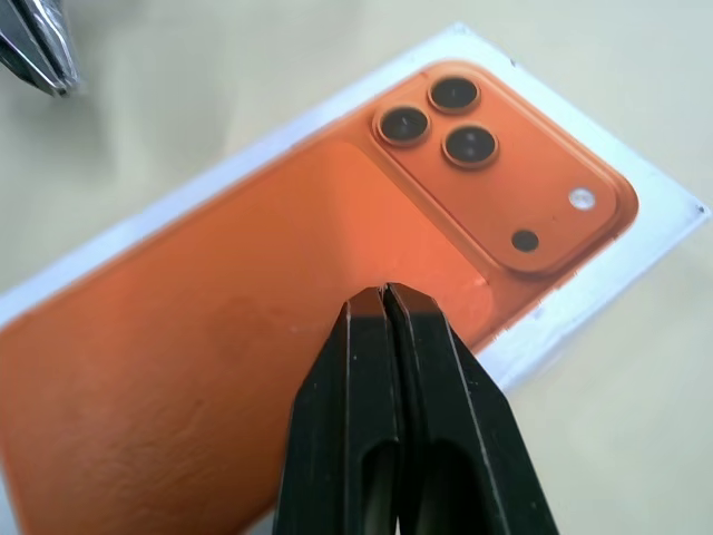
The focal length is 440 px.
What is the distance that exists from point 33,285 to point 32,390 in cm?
3.1

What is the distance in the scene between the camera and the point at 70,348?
3.90 inches

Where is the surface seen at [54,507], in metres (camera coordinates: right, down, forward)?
(-0.056, 0.046, 0.082)

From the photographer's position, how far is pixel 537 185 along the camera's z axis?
0.114 m

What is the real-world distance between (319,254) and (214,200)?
0.034m

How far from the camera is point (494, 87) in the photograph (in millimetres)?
136

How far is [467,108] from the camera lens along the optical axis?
12.9 cm

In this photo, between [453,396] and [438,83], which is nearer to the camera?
[453,396]

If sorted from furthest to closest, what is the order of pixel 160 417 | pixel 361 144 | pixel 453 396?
1. pixel 361 144
2. pixel 160 417
3. pixel 453 396

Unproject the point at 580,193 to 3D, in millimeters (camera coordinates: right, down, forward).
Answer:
(59, -19, 112)

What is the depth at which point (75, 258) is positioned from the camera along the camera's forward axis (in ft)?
0.376

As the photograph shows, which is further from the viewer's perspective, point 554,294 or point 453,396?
point 554,294

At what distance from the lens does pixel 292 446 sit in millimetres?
57

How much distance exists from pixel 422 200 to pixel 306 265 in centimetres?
3.5

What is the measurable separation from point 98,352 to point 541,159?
0.396ft

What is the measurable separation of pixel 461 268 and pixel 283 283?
0.043 meters

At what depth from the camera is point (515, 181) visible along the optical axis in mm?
115

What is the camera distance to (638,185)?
120 mm

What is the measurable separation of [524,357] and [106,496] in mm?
90

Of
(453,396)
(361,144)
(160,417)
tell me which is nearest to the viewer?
(453,396)

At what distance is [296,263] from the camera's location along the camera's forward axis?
108 mm

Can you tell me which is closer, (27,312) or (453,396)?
(453,396)

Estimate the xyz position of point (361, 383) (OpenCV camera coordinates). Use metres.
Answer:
(0.002, 0.017, 0.062)
